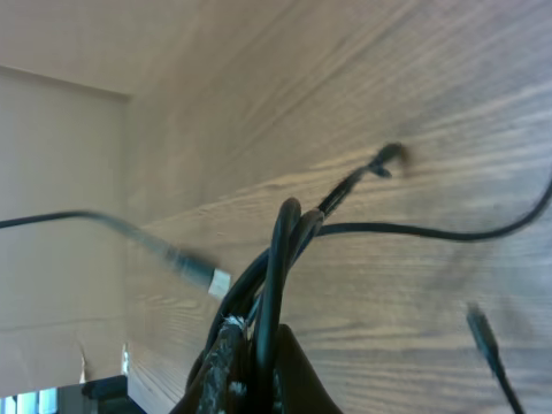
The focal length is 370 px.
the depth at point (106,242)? roughly 99.7 centimetres
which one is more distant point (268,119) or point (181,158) point (181,158)
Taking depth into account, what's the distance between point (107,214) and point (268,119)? roughly 70.4 centimetres
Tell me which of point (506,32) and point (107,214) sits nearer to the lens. point (506,32)
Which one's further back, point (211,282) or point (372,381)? point (211,282)
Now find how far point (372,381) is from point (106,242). roughly 85.8 centimetres
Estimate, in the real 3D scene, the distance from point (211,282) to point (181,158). roughly 26.1 centimetres
